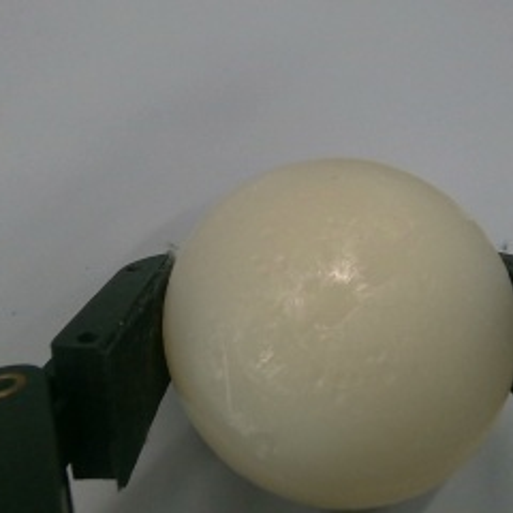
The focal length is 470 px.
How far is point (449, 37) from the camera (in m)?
0.167
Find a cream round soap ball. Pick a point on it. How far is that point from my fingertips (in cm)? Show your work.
Where the fingertips would meet: pixel (321, 287), depth ≈ 11.4 cm
Cream round soap ball: pixel (340, 330), depth ≈ 6.9 cm
Ahead = object depth - fingertip depth = 6.9 - 11.4 = -4.5 cm
Right of the fingertips ≈ -0.1 cm
Down from the fingertips ≈ 0.3 cm
Distance = √(ahead² + right² + down²) = √((-4.5)² + (-0.1)² + 0.3²) = 4.5 cm
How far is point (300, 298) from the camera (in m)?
0.071
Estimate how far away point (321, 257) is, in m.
0.073
